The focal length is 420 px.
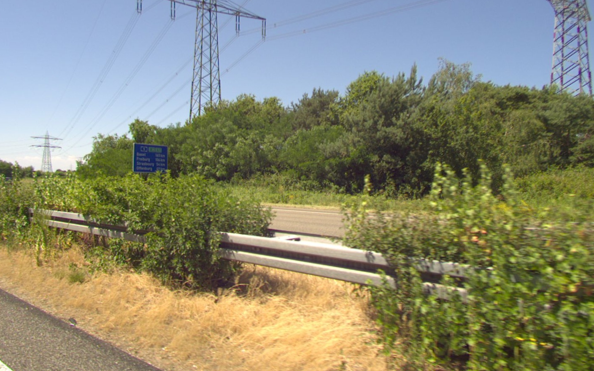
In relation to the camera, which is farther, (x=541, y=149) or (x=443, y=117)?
(x=541, y=149)

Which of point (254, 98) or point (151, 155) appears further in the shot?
point (254, 98)

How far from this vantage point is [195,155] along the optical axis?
39148 millimetres

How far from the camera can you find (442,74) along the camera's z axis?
34617 millimetres

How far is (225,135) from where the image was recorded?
3929 cm

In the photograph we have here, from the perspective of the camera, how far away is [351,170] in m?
30.2

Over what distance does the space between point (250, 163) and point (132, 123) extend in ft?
70.1

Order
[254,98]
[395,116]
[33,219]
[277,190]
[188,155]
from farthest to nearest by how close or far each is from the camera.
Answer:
1. [254,98]
2. [188,155]
3. [277,190]
4. [395,116]
5. [33,219]

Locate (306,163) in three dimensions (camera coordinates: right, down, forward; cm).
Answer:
(75, -174, 3367)

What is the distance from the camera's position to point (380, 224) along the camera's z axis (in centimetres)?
429

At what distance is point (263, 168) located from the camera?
3765 centimetres

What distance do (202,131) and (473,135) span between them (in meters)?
24.1

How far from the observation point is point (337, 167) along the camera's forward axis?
29.5 metres

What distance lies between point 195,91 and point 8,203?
62.2 m

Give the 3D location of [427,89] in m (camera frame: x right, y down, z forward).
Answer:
(9.19, -6.62, 30.64)

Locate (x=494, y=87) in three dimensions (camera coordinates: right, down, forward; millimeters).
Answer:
(18887, -9234, 42347)

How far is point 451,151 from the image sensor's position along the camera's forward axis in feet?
96.0

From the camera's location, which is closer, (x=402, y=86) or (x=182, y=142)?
(x=402, y=86)

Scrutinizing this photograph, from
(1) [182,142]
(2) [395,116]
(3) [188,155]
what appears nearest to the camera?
(2) [395,116]

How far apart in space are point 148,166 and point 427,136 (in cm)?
2637

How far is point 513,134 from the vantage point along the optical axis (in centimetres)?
3117

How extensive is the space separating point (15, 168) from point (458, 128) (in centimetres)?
2398

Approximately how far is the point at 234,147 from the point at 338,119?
677 inches
